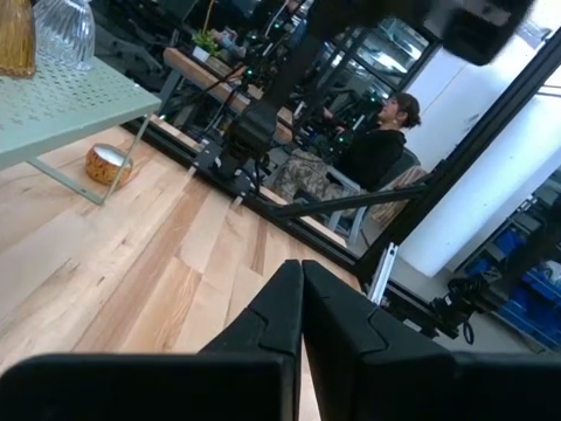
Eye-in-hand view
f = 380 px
Query: Which sits in front relative to the camera, the surface at column 80, row 225 or the surface at column 195, row 64?
A) the surface at column 80, row 225
B) the surface at column 195, row 64
Result: A)
Query: How far away from the viewer does the surface at column 534, row 57 sit?
A) 2183 mm
B) 1207 mm
C) 667 mm
D) 3949 mm
Result: C)
Query: Which object lies further away from the lens, the surface at column 145, row 296 or the surface at column 423, row 234?
A) the surface at column 145, row 296
B) the surface at column 423, row 234
Result: B)
Query: Along the viewing direction, how far away is the surface at column 490, row 283?
A) 469 mm
B) 830 mm
C) 1468 mm
Result: B)
Query: dist the surface at column 423, row 234 to the surface at column 80, row 225?
A) 20720 mm
B) 1951 mm
C) 4288 mm
D) 9426 mm
Result: C)
Query: The surface at column 534, row 57 and the surface at column 145, row 296: distance?
A) 4236 mm
B) 2365 mm
C) 738 mm
D) 1321 mm
Result: C)
